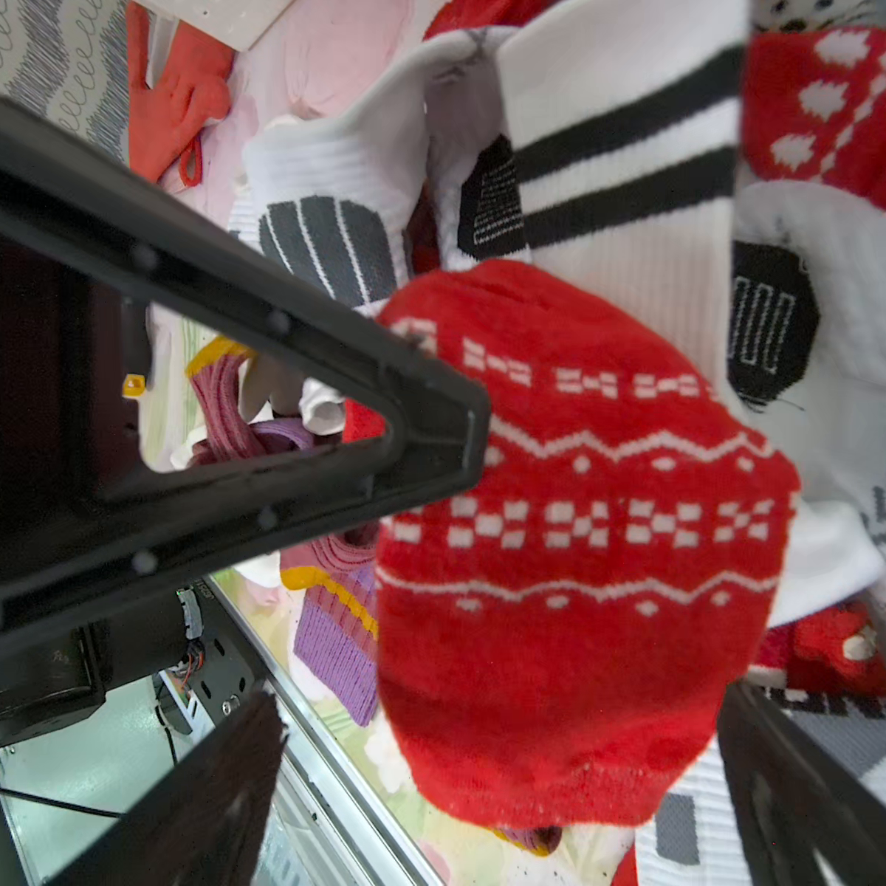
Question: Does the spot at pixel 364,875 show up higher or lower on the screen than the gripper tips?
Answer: lower

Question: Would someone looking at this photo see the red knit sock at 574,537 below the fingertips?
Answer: no

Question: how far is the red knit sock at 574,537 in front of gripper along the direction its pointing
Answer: 1.4 centimeters

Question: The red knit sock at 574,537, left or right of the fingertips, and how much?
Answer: right: 1.5 centimeters

